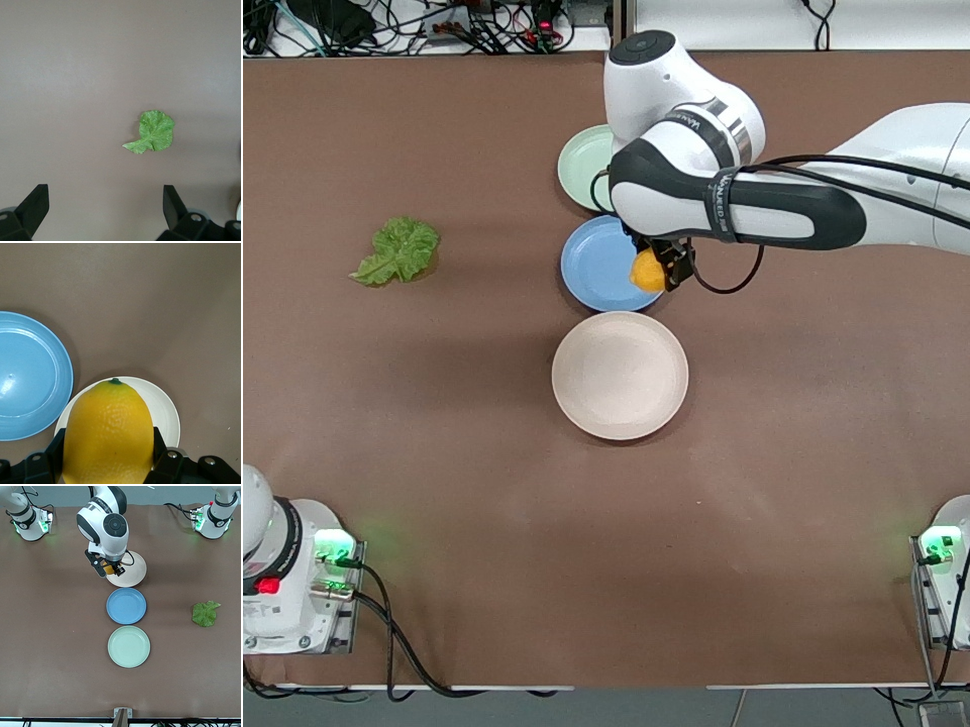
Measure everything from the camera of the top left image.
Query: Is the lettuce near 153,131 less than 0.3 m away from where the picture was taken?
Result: No.
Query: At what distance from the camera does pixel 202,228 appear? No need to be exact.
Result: 0.10 m.
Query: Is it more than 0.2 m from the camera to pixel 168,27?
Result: Yes.
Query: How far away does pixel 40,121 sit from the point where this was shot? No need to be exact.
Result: 0.61 m.
